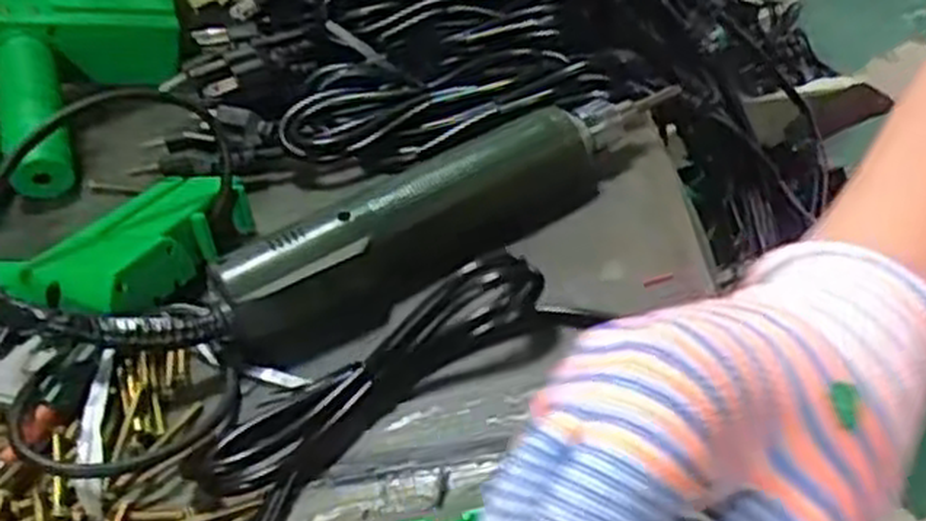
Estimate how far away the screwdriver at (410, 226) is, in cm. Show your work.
Edges: (212, 309), (676, 93)
Actual span across the view ≈ 23.4 cm
Span in pixels = sqrt((676 - 212)^2 + (309 - 93)^2) = 512 px
Focal length ≈ 920 px
Distance = focal length * actual span / span in pixels = 920 * 23.4 / 512 = 42.0 cm
